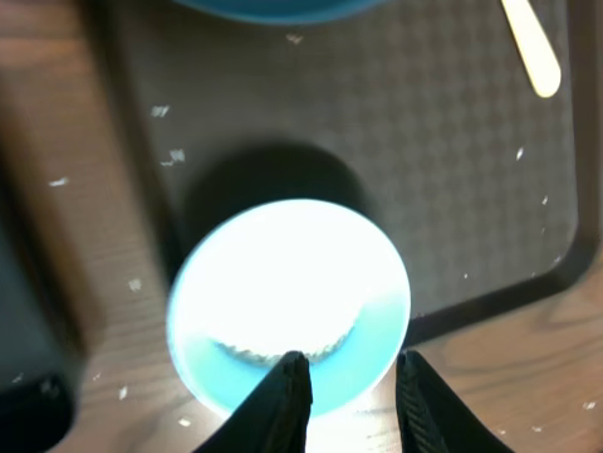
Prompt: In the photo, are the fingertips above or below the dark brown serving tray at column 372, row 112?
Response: Below.

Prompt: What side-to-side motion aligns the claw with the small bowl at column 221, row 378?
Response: Left by 6.9 centimetres.

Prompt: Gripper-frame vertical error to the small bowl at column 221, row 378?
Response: Down by 9.8 centimetres.

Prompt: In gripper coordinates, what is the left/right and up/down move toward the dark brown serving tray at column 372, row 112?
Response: Right by 1.4 centimetres and up by 2.7 centimetres.

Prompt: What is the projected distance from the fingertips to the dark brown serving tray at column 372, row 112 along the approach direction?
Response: Around 17.7 centimetres.

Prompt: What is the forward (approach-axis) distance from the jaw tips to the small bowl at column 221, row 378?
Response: Around 9.1 centimetres.

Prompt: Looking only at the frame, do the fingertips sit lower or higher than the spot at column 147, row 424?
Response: Higher.

